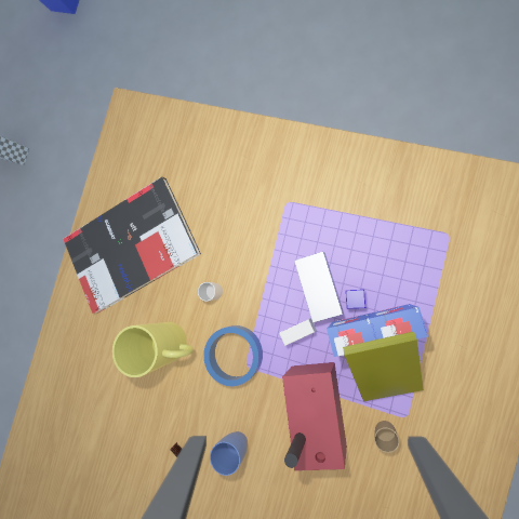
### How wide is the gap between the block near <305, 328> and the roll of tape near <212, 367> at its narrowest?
2 inches

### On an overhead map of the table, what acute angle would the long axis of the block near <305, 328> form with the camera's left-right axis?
25 deg

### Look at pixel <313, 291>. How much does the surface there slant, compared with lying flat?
0 deg

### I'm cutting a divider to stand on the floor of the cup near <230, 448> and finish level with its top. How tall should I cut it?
2 inches

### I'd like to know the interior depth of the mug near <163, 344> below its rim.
4 inches

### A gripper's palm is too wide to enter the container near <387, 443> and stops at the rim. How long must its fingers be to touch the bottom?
1 inch

